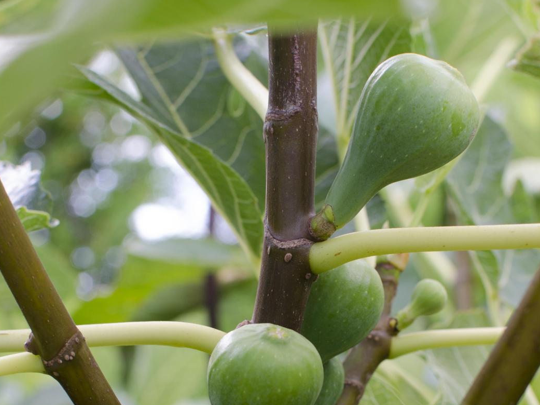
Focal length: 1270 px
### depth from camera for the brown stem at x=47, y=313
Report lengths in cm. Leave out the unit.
29.9

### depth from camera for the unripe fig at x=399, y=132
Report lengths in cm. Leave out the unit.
30.4

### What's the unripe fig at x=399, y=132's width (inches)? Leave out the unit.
1.0

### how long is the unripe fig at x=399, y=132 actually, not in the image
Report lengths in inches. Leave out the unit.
2.1

